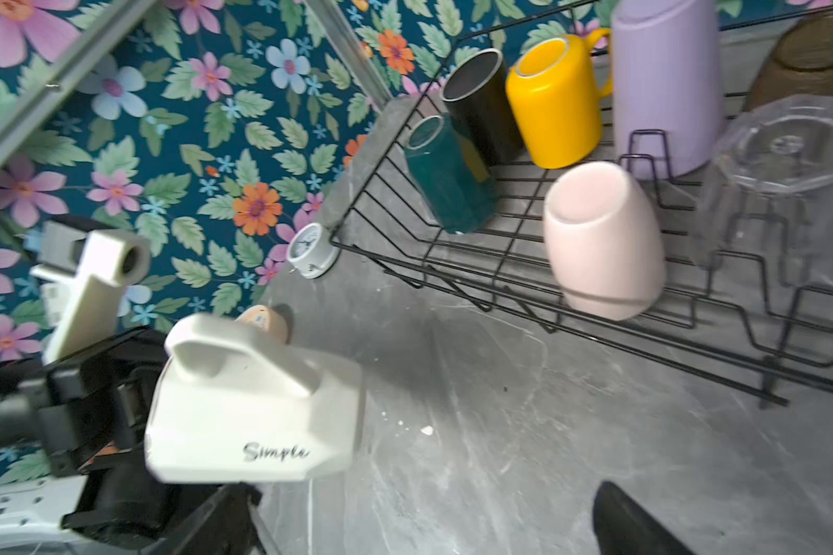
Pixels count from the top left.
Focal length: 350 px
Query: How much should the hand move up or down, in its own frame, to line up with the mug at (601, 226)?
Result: up 2.4 cm
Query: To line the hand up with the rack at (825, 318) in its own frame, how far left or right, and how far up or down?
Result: right 28.4 cm, down 3.4 cm
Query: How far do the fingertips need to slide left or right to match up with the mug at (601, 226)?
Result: right 11.9 cm
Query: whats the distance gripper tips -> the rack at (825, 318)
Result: about 32.1 cm
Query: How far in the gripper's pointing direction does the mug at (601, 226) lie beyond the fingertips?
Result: about 15.6 cm
